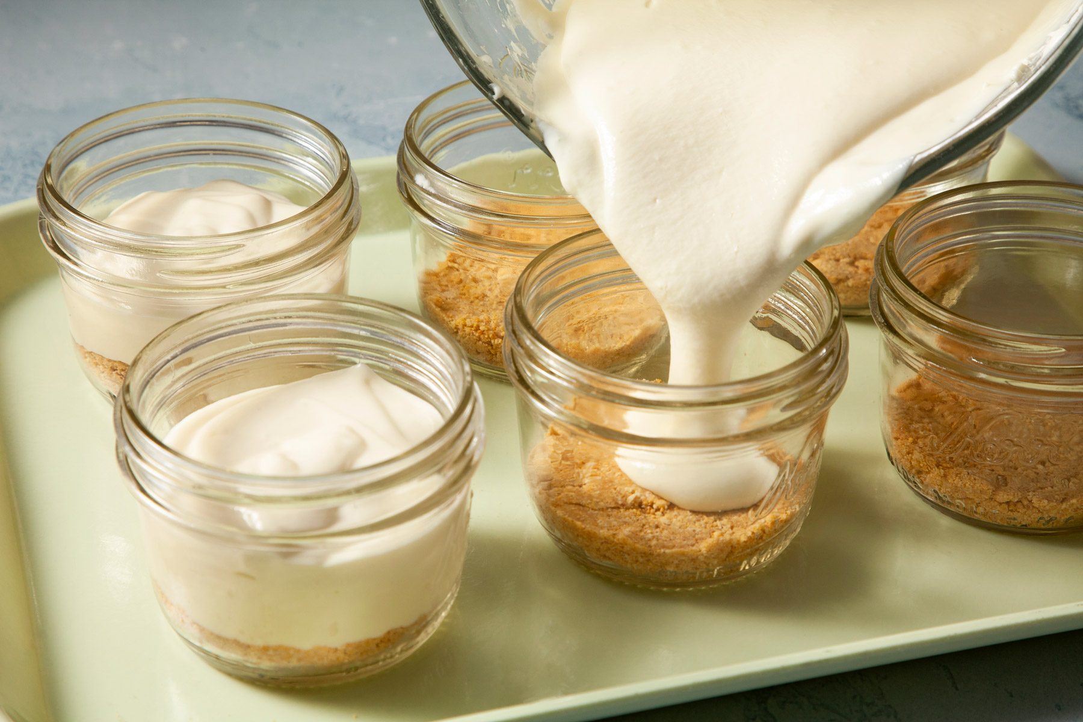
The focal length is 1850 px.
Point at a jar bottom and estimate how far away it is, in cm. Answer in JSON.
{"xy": [304, 660], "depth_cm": 36.4}
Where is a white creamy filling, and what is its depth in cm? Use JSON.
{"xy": [317, 568], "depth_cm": 34.8}
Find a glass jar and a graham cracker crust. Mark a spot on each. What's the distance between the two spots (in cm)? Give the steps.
Glass jar: pixel (300, 528), depth ≈ 34.6 cm
Graham cracker crust: pixel (648, 517), depth ≈ 39.4 cm
Gap across the image ≈ 6.8 cm
Depth gap = 39.4 − 34.6 = 4.8 cm
Total distance = √(gap across the image² + depth gap²) = √(6.8² + 4.8²) = 8.3 cm
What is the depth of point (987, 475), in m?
0.406
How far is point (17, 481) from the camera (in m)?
0.424
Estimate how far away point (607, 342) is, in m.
0.449
